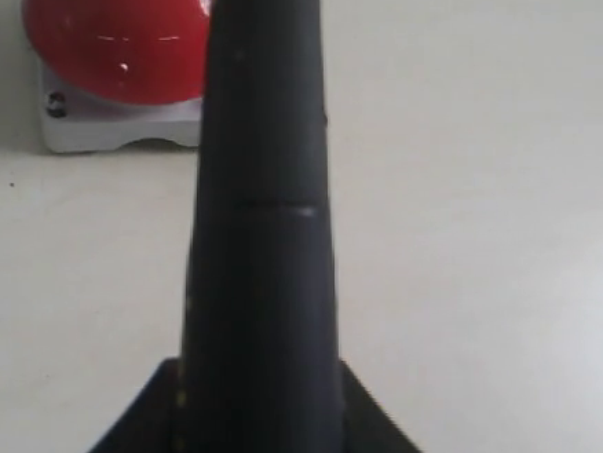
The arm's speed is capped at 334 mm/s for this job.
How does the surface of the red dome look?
It is smooth and glossy, with small bright reflections.
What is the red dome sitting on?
A pale grey or white base
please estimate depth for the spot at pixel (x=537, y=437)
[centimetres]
The photo places the spot at pixel (x=537, y=437) at a depth of 27.7cm.
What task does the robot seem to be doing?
Probably pressing a button
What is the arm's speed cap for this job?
334 mm/s
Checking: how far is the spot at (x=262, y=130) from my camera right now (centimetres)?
The distance between the lens and the spot at (x=262, y=130) is 9.2cm.
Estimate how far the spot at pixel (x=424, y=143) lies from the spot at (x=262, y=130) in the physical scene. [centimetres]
From the spot at (x=262, y=130) to the spot at pixel (x=424, y=143) it is 24.2cm.
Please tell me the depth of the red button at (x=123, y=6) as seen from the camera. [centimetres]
The red button at (x=123, y=6) sits 23.2cm from the camera.
